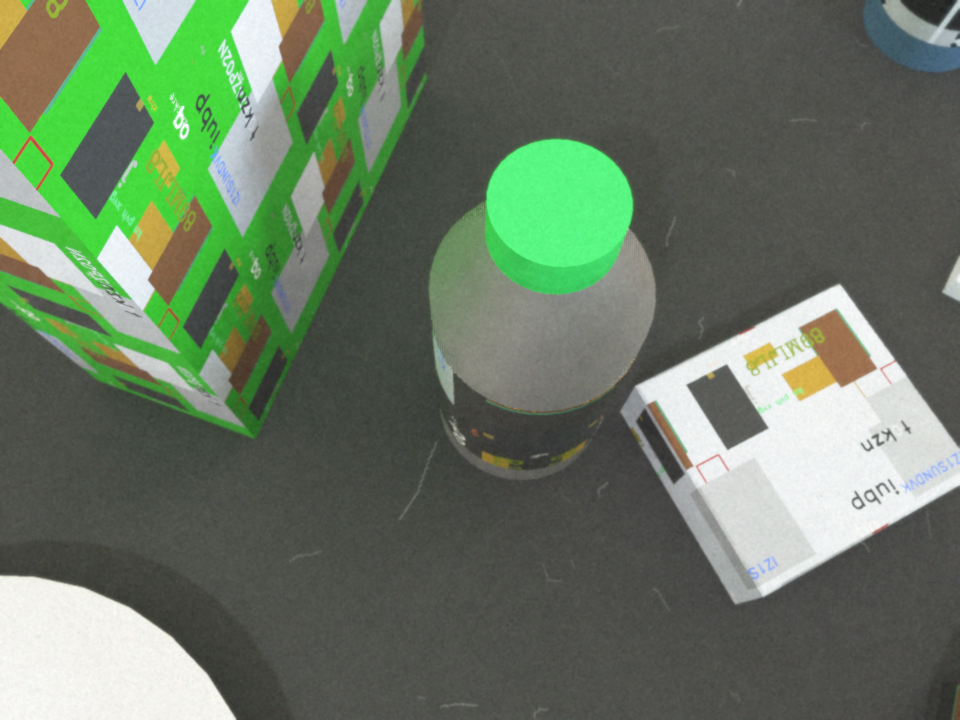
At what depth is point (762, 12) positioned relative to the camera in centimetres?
36.3

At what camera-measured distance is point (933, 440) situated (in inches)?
10.51

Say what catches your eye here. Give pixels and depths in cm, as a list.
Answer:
- box (791, 443): 26.6 cm

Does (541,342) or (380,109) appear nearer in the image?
(541,342)

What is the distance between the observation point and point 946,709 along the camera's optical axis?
0.26 meters

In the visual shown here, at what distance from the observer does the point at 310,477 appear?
0.29 meters

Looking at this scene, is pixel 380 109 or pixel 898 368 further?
pixel 380 109

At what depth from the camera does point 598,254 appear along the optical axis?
0.557 feet

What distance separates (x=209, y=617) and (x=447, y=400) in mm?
107

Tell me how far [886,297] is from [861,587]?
4.26 inches

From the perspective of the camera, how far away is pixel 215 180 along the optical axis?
0.664ft

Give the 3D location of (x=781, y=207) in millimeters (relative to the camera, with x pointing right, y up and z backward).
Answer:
(117, 59, -329)

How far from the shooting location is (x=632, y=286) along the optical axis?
0.20m

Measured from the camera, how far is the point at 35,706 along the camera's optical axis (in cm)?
25.8

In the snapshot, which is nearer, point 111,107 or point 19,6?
point 19,6

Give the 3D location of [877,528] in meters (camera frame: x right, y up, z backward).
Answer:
(0.120, -0.051, -0.257)

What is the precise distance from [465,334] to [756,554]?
0.12 m

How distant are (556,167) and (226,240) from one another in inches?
3.63
